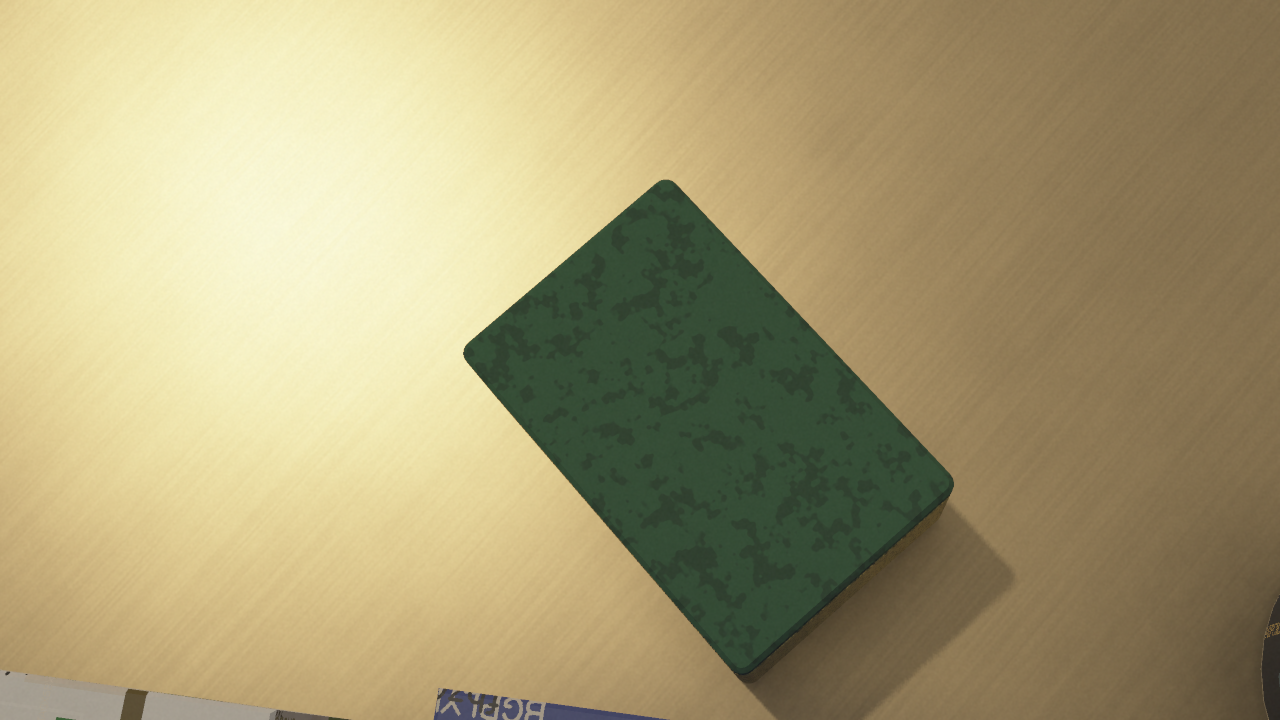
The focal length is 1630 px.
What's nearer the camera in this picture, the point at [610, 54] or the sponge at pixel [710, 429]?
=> the sponge at pixel [710, 429]
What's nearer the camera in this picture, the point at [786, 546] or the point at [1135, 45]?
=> the point at [786, 546]
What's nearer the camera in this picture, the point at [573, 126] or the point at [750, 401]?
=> the point at [750, 401]
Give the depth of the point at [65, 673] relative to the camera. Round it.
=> 37 cm
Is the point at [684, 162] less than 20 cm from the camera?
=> no
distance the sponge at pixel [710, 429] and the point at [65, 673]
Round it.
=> 16 cm
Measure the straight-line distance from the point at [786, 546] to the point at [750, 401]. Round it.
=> 3 cm
